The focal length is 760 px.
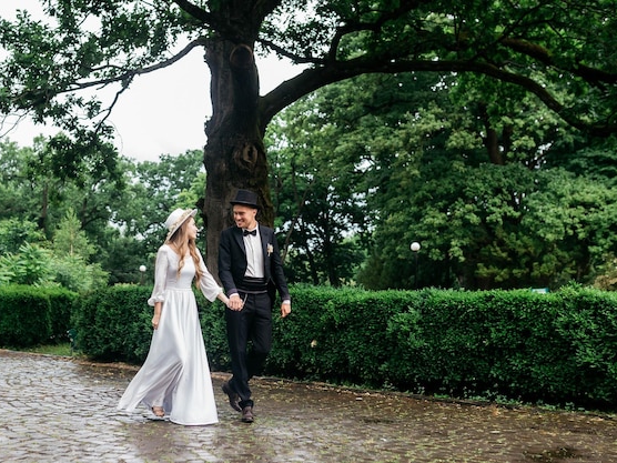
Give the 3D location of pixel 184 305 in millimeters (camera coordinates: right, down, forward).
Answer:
(-1338, 804, 8176)

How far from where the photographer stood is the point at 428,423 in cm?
844

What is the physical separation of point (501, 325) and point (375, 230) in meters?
24.6

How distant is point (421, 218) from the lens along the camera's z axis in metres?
31.7

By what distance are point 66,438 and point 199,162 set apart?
68084 millimetres

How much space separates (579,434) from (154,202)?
218 feet

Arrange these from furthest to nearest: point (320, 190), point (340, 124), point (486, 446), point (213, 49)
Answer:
point (320, 190) → point (340, 124) → point (213, 49) → point (486, 446)

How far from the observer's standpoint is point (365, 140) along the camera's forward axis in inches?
1279

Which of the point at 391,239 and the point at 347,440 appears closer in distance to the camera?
the point at 347,440

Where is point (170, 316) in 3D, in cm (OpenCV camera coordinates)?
(-147, 91, 804)

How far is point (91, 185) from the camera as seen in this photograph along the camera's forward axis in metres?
68.6

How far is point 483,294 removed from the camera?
10655 mm

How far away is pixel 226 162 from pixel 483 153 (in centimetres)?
2123

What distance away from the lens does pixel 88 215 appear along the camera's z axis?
71.4m

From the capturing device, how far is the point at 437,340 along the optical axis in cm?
1086

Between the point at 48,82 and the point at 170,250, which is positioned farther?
the point at 48,82

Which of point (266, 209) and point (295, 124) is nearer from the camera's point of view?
point (266, 209)

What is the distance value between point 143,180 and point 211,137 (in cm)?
6147

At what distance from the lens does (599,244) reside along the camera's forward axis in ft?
93.1

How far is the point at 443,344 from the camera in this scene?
35.4 feet

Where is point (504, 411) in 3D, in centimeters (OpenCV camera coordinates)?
(251, 230, 973)

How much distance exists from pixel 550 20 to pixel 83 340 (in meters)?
11.5

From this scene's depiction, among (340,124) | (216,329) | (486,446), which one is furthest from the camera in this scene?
(340,124)
